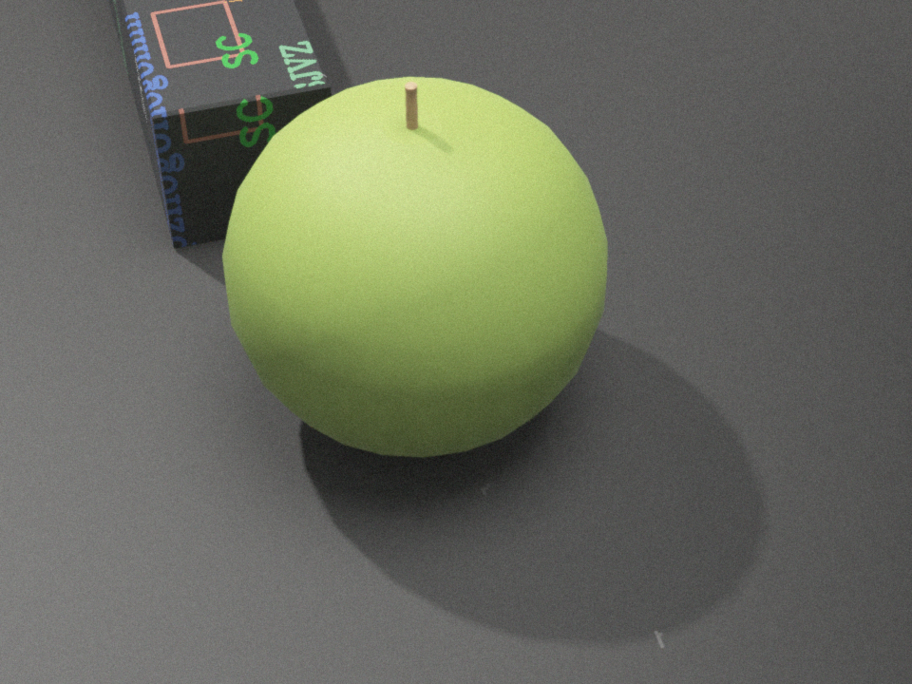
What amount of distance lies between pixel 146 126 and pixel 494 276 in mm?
145

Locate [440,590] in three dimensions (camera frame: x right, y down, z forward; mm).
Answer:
(-3, 52, 355)

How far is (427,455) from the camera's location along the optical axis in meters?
0.361

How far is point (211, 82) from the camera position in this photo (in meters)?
0.410

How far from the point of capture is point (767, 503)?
14.62 inches

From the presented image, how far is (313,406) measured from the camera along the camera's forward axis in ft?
1.142

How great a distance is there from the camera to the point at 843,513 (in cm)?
36.9

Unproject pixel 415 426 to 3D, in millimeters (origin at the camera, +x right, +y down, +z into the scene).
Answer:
(-8, 17, 344)

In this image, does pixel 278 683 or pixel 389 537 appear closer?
pixel 278 683

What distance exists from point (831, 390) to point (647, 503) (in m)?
0.057

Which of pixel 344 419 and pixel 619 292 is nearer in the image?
pixel 344 419

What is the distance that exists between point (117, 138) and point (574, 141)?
12.6 cm

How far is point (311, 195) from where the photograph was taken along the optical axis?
0.336m

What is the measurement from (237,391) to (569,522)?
0.281 ft

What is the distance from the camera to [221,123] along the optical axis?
40.8 centimetres

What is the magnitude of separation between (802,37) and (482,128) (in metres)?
0.186

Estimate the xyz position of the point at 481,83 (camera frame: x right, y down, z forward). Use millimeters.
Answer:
(7, -74, 481)

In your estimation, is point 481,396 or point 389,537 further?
point 389,537

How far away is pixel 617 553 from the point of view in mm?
362

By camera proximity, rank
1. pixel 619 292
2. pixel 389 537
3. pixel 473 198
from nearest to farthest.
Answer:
pixel 473 198, pixel 389 537, pixel 619 292

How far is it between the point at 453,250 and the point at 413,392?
30mm

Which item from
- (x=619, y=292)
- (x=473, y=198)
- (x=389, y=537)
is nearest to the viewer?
(x=473, y=198)

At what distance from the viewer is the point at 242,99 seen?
15.97 inches
